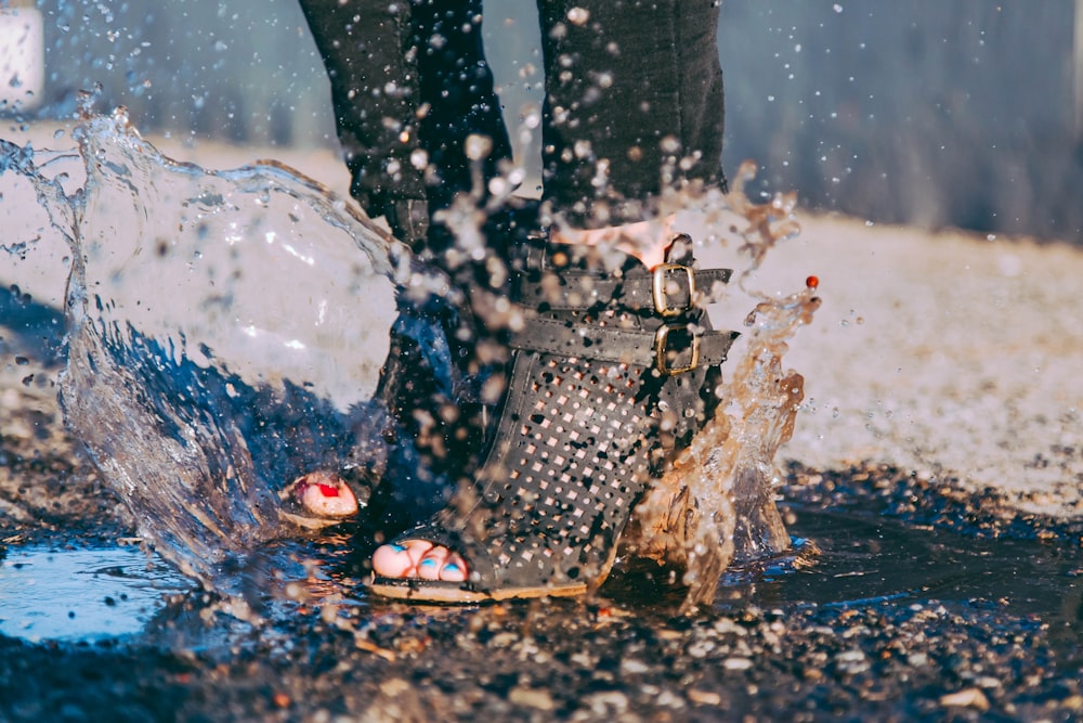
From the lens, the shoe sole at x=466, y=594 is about eighty centimetres away.
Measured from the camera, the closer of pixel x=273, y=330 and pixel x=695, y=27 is pixel x=695, y=27.
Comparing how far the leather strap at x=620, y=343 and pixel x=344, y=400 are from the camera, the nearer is the leather strap at x=620, y=343.
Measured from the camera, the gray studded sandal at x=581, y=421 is eighty-four centimetres away.
